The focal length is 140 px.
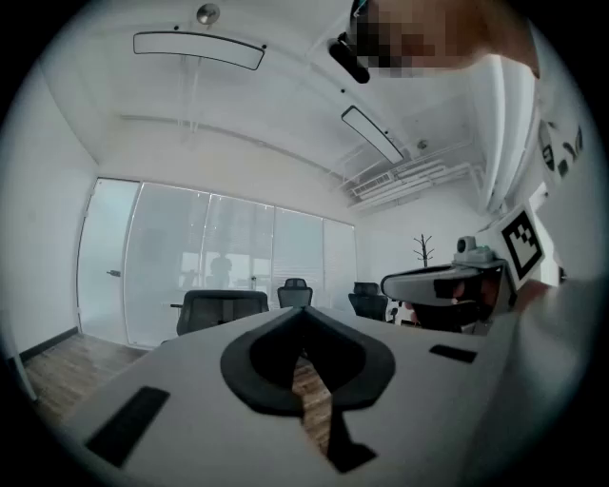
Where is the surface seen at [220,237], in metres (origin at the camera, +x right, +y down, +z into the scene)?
(-1.219, -0.057, 1.928)

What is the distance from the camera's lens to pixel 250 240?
85.61 inches

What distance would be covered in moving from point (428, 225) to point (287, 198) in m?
2.88

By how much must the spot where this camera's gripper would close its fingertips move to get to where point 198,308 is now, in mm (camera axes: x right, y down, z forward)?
(-349, 166, 270)

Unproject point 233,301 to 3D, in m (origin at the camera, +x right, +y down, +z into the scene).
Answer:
(-0.233, 0.203, 0.430)

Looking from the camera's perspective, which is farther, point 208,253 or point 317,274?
point 317,274

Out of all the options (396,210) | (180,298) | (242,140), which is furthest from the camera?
(396,210)

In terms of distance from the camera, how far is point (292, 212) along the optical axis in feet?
8.76

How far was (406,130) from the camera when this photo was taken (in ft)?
5.45

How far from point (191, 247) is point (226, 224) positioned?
2.011ft

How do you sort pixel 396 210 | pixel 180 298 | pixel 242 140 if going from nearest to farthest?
pixel 180 298 < pixel 242 140 < pixel 396 210

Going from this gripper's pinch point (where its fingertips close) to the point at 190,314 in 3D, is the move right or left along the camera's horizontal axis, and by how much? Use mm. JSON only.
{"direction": "left", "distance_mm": 371}

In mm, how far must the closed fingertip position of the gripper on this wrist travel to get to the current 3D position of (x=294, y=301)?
1993

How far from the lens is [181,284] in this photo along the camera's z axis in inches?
60.40

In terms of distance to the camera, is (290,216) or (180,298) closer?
(180,298)

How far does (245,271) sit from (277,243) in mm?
689

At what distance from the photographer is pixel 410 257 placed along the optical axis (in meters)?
2.55

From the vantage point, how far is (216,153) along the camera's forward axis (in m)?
2.00

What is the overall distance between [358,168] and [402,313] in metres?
3.13

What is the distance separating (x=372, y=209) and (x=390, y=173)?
123.7 centimetres

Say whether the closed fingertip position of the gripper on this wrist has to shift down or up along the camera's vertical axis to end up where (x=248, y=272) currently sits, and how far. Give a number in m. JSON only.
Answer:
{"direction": "down", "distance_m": 0.423}

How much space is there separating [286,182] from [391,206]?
97.29 inches

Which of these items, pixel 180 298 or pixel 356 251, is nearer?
pixel 180 298

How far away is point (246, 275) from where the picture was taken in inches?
80.75

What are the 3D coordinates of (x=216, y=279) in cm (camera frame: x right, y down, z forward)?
(-122.6, 53.6, 180.6)

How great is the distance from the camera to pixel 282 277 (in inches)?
92.59

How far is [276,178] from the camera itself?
8.476 ft
